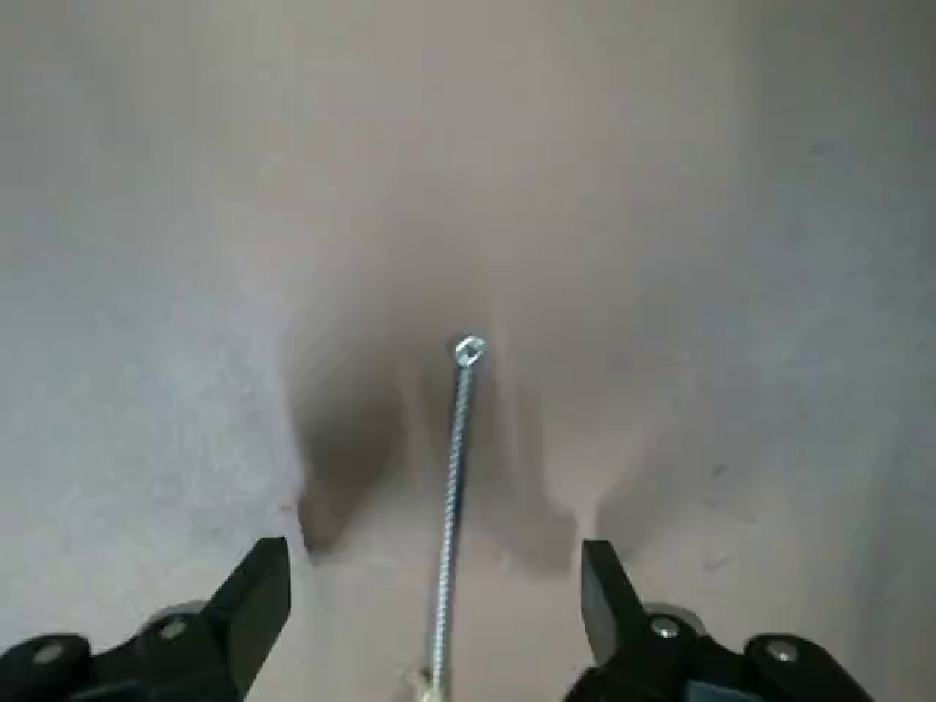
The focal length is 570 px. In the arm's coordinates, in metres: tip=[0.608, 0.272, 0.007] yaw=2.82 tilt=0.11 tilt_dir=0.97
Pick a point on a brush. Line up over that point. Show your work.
Brush: at (457, 440)
Going straight down, the gripper lands at: (439, 551)
Offset right in the picture ≈ 0.005 m
Offset up in the picture ≈ 0.032 m
Picture right, in the arm's axes = (cos(yaw), sin(yaw)) = (cos(2.82), sin(2.82)) = (-0.949, 0.316)
Picture up, in the arm's axes = (-sin(yaw), cos(yaw)) = (-0.316, -0.949)
Move = offset right · picture right + offset up · picture up = 0.005 · (-0.949, 0.316) + 0.032 · (-0.316, -0.949) = (-0.015, -0.029) m
Target = tip + move = (0.608, 0.272) + (-0.015, -0.029) = (0.593, 0.243) m
Distance to move = √((-0.015)² + (-0.029)²) = 0.033 m
Lined up before moving (within 0.02 m)? 0.033 ≥ 0.02, so no
